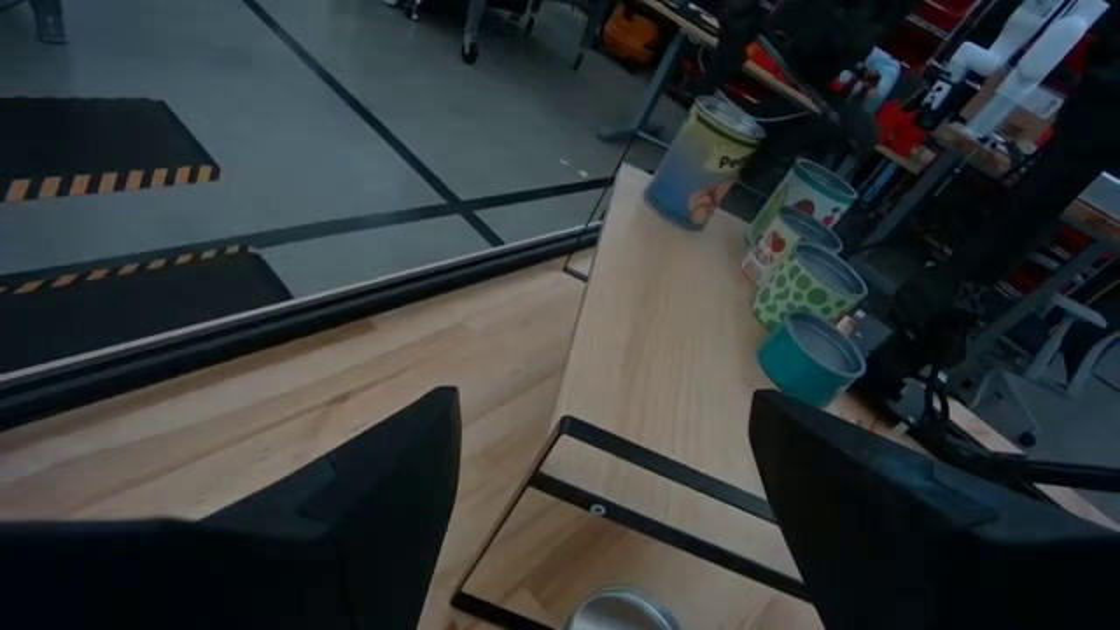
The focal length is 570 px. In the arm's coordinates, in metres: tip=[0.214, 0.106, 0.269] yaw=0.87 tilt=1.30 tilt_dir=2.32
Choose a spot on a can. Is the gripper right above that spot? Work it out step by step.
Can: at (721, 133)
Spot straight below the gripper: below the image
Gap right in the image ≈ 0.141 m
Gap up in the image ≈ 0.393 m
Image right, in the arm's axes = (cos(yaw), sin(yaw)) = (cos(0.87), sin(0.87)) = (0.645, 0.764)
Image up, in the arm's axes = (-sin(yaw), cos(yaw)) = (-0.764, 0.645)
Move = gap right · image right + gap up · image up = 0.141 · (0.645, 0.764) + 0.393 · (-0.764, 0.645) = (-0.209, 0.361) m
New position = tip + move = (0.214, 0.106) + (-0.209, 0.361) = (0.005, 0.467) m
Distance to move = √((-0.209)² + 0.361²) = 0.417 m
Lined up (within 0.02 m)? 0.417 ≥ 0.02, so no
